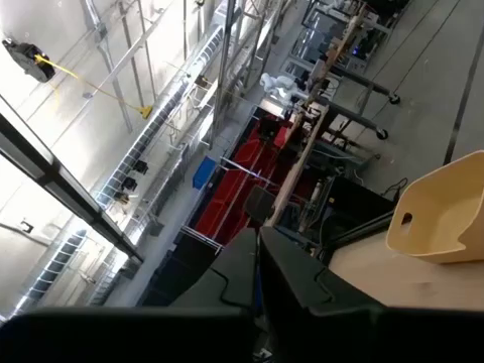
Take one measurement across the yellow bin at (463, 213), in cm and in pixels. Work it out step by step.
Real size ≈ 12.2 cm
Edges: (451, 261), (479, 151)
Size in pixels = sqrt((479 - 451)^2 + (261 - 151)^2) = 114 px
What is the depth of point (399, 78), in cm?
385.3
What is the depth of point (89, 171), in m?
3.518
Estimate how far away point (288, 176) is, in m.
3.524
